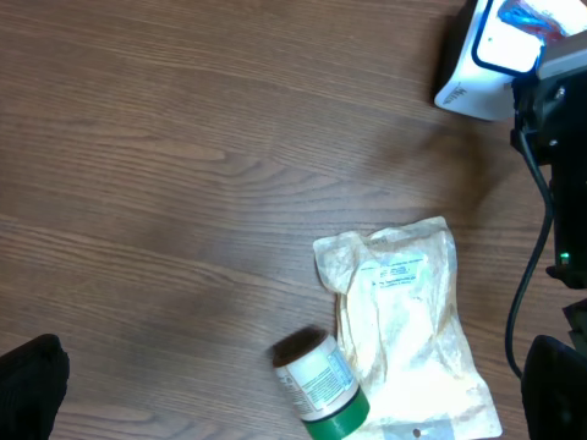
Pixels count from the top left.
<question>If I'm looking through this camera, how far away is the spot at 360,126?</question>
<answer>45.8 centimeters</answer>
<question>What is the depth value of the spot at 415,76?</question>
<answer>47.3 centimeters</answer>
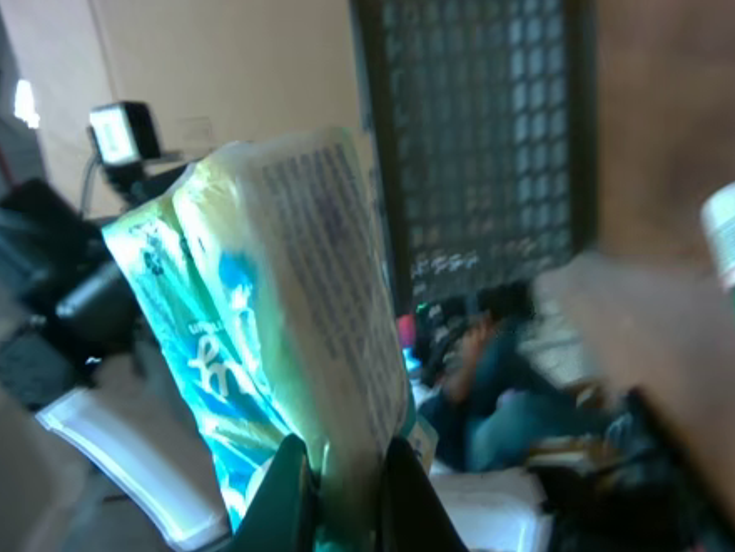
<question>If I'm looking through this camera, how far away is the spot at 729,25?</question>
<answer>38.3 centimeters</answer>
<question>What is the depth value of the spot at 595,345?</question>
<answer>72.3 centimeters</answer>
